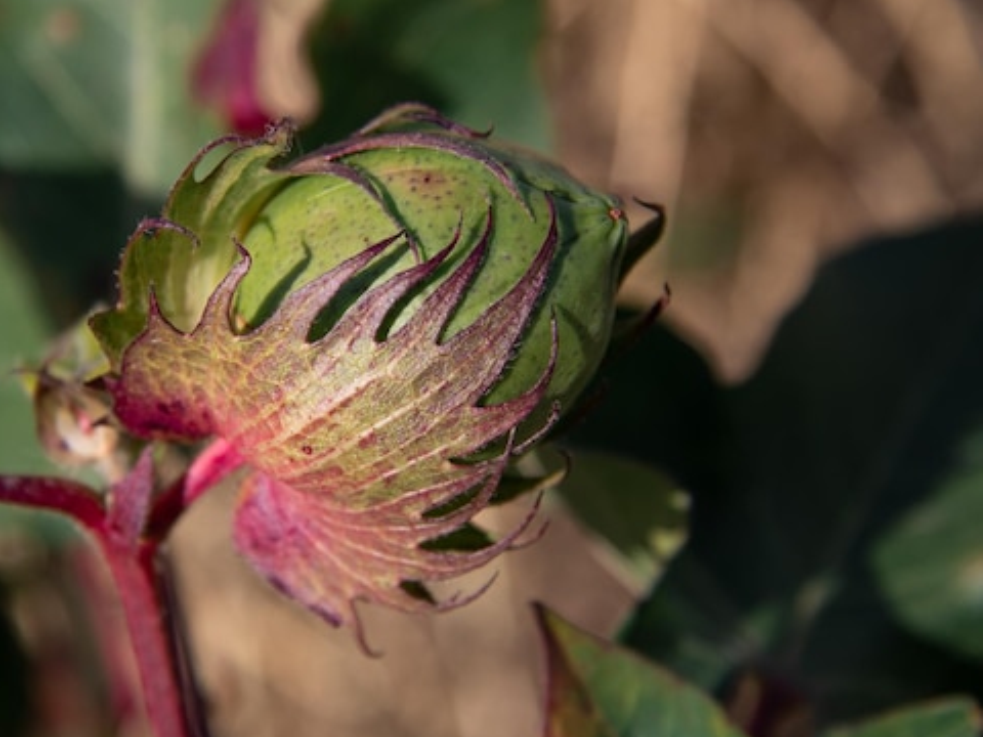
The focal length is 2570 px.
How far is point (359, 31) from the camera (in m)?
0.281
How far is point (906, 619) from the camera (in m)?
0.271
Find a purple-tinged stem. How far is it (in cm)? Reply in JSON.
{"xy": [191, 486], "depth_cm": 20.8}
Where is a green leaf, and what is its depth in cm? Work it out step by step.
Pixel: (627, 514)
Opposite edges: (580, 453), (666, 566)
Size in pixels = sqrt((666 - 580)^2 + (566 - 453)^2) = 142 px
True size: about 1.3 cm
Depth = focal length * true size / size in pixels = 2570 * 1.3 / 142 = 23.5 cm
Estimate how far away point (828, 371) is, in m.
0.280
